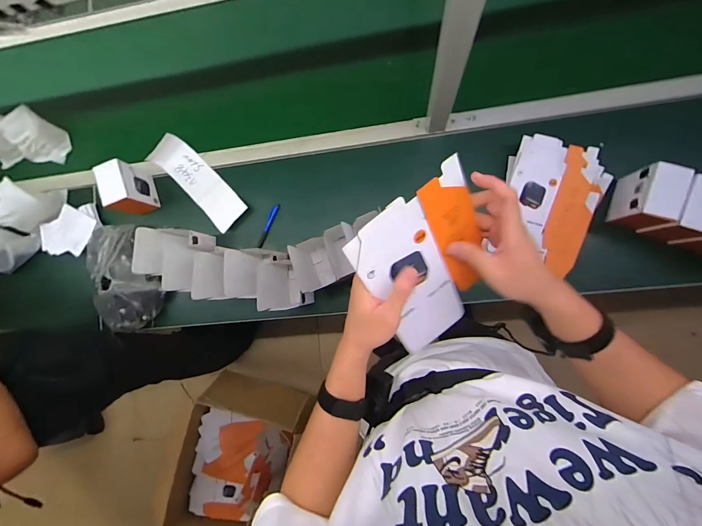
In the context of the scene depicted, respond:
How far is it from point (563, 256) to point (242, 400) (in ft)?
3.81

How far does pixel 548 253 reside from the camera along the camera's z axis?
27.35 inches

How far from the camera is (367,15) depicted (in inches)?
35.93

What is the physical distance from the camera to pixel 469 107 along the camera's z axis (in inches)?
31.04

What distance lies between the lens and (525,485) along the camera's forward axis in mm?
266

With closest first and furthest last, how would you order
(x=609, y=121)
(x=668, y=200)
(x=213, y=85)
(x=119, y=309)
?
(x=668, y=200)
(x=119, y=309)
(x=609, y=121)
(x=213, y=85)

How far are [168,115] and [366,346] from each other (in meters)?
1.04

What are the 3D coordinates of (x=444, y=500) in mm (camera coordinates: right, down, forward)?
(76, 193, 268)

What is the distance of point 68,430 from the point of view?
1492 mm

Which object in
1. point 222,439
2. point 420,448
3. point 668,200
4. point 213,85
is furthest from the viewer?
point 222,439

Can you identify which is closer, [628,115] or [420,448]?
[420,448]

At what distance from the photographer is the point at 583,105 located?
71.3 centimetres

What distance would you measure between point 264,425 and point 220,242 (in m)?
0.82

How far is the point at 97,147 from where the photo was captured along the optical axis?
1.01 metres

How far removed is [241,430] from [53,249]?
89.0cm

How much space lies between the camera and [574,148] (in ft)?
2.25

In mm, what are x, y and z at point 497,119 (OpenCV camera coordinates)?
(324, -318, 731)

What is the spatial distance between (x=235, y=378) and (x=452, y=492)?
1.15 metres

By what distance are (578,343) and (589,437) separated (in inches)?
4.81

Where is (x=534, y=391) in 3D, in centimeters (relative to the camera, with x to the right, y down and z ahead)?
(21.0, 14.7, 37.8)

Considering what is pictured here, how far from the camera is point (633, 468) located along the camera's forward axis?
25.2 cm

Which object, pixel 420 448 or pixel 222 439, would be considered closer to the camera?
pixel 420 448

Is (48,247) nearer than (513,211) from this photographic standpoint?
No
